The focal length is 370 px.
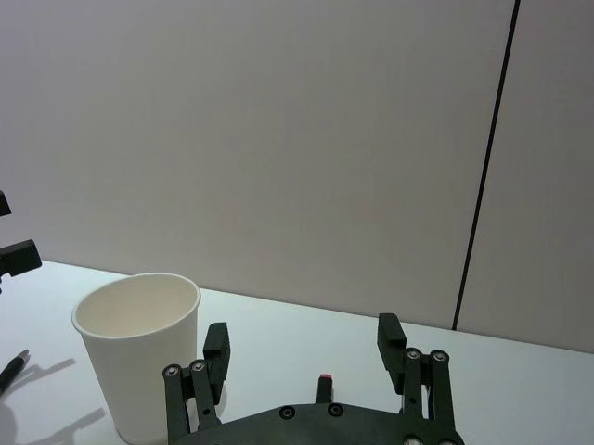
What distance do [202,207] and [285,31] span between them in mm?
229

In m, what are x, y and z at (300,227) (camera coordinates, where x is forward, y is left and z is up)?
(0.441, -0.006, -0.006)

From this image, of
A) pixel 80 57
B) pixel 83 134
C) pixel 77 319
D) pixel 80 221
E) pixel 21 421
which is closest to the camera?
pixel 77 319

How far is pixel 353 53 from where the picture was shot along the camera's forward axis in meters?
0.359

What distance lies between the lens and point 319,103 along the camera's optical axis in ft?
1.262

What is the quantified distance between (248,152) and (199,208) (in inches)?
4.08

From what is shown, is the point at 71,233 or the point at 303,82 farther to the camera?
the point at 71,233

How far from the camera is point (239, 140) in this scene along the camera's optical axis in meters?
0.424

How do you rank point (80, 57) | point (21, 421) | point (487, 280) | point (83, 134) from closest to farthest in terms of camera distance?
point (21, 421) < point (487, 280) < point (80, 57) < point (83, 134)

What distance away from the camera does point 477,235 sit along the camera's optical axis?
38.5 cm

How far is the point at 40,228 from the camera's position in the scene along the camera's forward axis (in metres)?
0.557

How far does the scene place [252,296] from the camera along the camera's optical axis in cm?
49.4

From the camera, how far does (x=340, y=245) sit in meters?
0.434

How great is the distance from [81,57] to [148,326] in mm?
344

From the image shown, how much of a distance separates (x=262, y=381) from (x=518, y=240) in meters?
0.297

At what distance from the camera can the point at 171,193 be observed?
47.5cm

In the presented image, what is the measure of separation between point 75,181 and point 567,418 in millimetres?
625

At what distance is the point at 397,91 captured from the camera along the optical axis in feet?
1.182

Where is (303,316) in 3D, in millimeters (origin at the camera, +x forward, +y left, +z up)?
(454, -10, -117)

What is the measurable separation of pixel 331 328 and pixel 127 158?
1.107ft

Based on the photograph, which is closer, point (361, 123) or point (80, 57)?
point (361, 123)

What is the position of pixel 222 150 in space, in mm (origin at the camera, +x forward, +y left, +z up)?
(434, 86, 86)

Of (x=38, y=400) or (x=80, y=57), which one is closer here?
(x=38, y=400)
